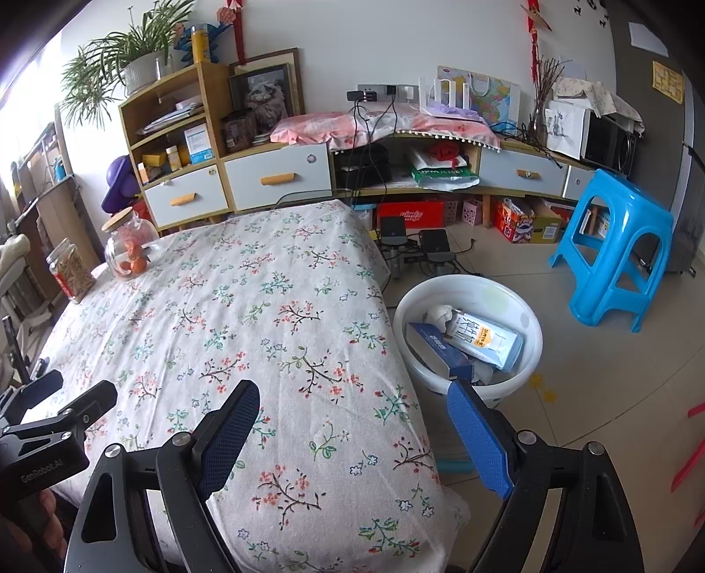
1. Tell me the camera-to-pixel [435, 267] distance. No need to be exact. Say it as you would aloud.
seventy-eight centimetres
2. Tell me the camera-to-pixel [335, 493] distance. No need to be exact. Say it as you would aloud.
seventeen centimetres
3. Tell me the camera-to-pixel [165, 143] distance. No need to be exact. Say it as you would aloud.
seventy-seven centimetres
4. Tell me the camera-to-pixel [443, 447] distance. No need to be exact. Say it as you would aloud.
thirty-six centimetres
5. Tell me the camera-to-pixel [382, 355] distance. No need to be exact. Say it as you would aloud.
twenty-six centimetres
